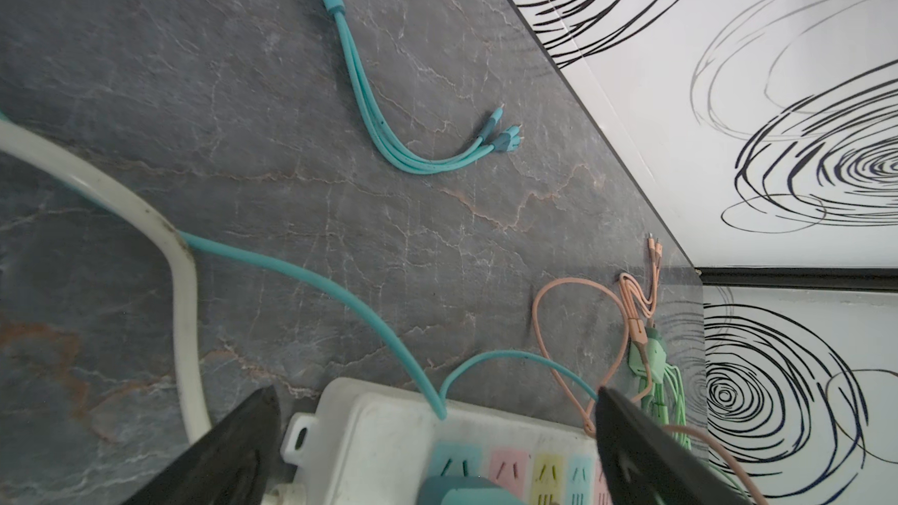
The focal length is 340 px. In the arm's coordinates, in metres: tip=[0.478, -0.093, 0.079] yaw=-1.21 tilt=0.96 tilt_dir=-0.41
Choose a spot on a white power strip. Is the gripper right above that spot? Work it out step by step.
White power strip: at (375, 441)
Going straight down, the gripper lands at: (318, 352)
Offset right in the picture ≈ 0.009 m
Offset up in the picture ≈ -0.026 m
Picture right, in the arm's axes = (cos(yaw), sin(yaw)) = (cos(-1.21), sin(-1.21)) = (0.353, -0.936)
Picture up, in the arm's axes = (-sin(yaw), cos(yaw)) = (0.936, 0.353)
Move = offset right × picture right + offset up × picture up = 0.009 × (0.353, -0.936) + (-0.026) × (0.936, 0.353) = (-0.021, -0.018) m
Target = tip + move = (0.478, -0.093) + (-0.021, -0.018) = (0.457, -0.111) m
Distance to move = √((-0.021)² + (-0.018)²) = 0.028 m
Lined up (within 0.02 m)? 0.028 ≥ 0.02, so no
